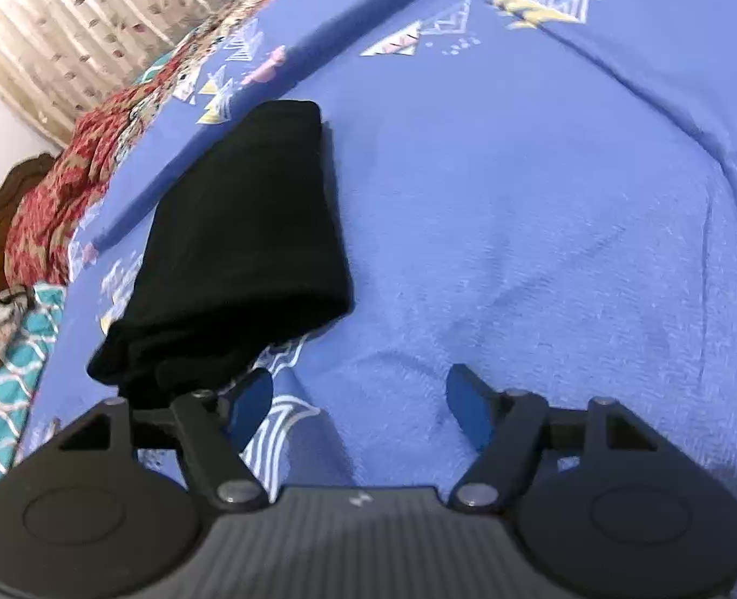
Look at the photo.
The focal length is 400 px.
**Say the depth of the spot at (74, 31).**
83.5 cm

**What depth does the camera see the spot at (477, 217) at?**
19.1 cm

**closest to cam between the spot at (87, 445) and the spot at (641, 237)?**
the spot at (87, 445)

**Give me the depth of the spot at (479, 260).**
17.8 cm

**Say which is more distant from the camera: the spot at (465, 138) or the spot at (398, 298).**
the spot at (465, 138)

